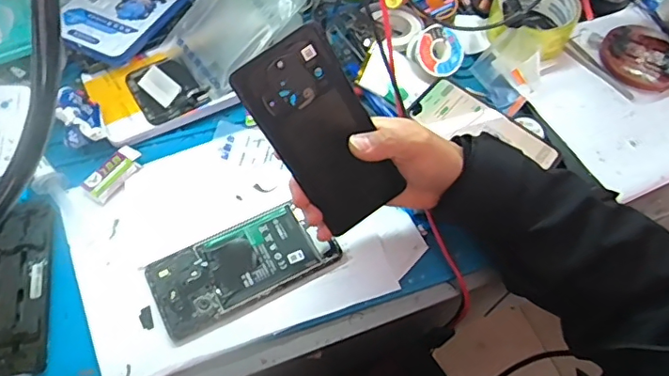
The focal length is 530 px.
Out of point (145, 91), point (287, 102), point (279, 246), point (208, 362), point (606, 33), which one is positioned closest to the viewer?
point (287, 102)

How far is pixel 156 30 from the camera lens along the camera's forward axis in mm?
556

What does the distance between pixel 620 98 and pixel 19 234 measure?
0.61 metres

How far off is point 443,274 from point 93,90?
1.278 feet

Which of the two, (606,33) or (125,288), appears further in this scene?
(606,33)

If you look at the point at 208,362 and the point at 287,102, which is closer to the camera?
the point at 287,102

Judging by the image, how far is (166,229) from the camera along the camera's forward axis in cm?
49.2

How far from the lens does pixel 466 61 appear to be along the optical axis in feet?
2.02

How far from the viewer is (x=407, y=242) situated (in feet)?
1.64

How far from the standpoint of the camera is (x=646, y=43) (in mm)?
597

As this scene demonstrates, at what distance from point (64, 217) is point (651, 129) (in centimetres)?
58.4

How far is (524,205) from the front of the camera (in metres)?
0.43

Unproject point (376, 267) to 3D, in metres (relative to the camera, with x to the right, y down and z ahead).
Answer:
(0.038, 0.073, 0.485)

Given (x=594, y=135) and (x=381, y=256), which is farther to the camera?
(x=594, y=135)

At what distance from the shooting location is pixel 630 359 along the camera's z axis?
41.3cm

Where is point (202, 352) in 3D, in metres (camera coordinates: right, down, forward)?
(-0.109, 0.136, 0.436)

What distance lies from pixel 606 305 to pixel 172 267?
360mm

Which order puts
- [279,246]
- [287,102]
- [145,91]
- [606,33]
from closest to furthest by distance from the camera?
[287,102] < [279,246] < [145,91] < [606,33]

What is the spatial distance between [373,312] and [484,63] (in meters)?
0.30

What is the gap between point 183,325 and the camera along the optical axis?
0.44 metres

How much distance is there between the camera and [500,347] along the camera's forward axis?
1.13 m

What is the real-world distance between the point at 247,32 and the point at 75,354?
0.33 m

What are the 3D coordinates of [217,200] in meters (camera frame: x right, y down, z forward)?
(-0.113, 0.012, 0.510)
